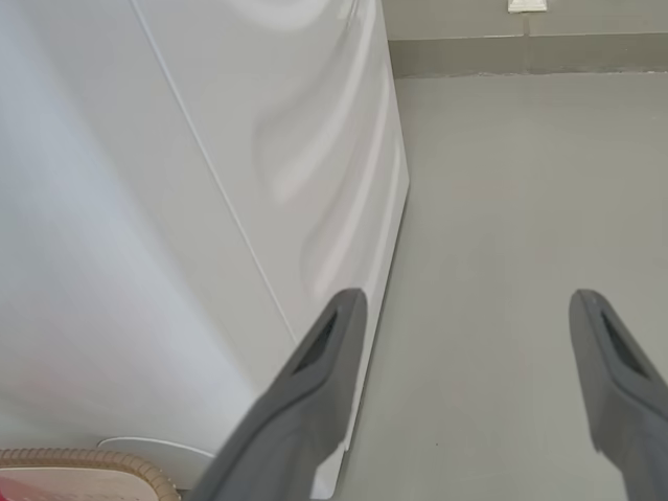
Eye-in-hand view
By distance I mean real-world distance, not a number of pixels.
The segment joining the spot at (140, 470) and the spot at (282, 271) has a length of 0.161 meters.
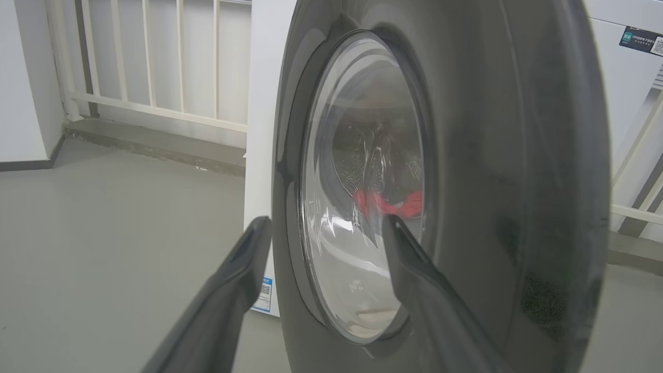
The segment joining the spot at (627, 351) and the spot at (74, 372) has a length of 1.343 meters.
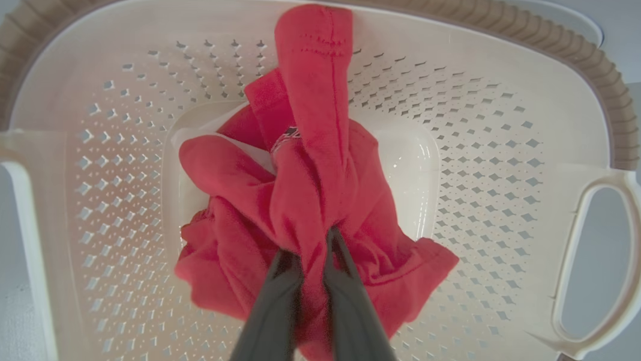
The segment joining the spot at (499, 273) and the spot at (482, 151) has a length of 0.081 meters.
